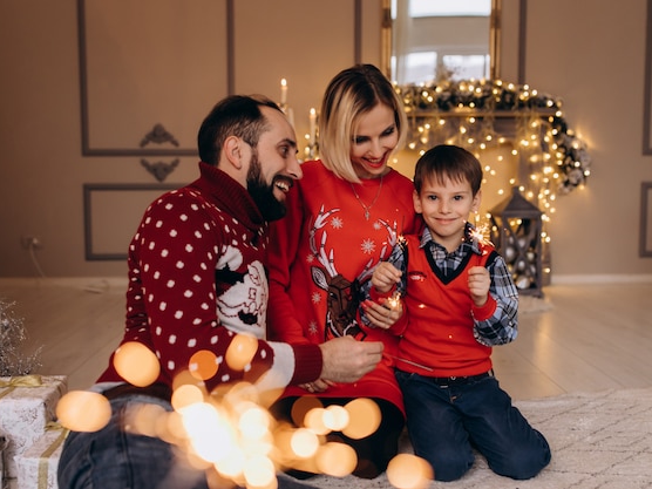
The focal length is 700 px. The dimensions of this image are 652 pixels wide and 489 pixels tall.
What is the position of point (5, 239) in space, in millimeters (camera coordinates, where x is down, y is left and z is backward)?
(-31, 2151, -4672)

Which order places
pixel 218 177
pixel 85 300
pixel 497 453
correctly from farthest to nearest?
pixel 85 300 > pixel 497 453 > pixel 218 177

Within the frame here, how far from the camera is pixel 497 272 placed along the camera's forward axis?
65.9 inches

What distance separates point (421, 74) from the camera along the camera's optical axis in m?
4.70

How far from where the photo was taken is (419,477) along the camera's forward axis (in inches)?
63.9

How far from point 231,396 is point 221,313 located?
6.6 inches

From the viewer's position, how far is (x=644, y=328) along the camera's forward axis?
128 inches

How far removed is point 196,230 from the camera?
1.17 meters

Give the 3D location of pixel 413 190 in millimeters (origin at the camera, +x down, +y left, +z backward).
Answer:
(-142, -231, -1841)

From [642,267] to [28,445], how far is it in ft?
14.3

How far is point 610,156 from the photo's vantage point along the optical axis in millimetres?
4769

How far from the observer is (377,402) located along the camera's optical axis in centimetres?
164

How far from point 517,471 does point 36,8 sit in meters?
4.28

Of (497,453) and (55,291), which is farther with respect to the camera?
(55,291)

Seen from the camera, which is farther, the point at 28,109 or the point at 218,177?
the point at 28,109

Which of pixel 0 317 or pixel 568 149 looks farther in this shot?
pixel 568 149

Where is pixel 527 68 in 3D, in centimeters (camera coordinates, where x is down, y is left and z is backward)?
(-119, -136, -471)

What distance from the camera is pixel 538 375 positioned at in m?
2.47

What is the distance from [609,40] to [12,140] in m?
4.06

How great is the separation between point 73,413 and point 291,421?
644mm

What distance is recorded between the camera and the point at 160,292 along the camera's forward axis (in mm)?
1118

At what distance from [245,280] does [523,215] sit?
10.1ft

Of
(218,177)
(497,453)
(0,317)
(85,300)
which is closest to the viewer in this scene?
(218,177)
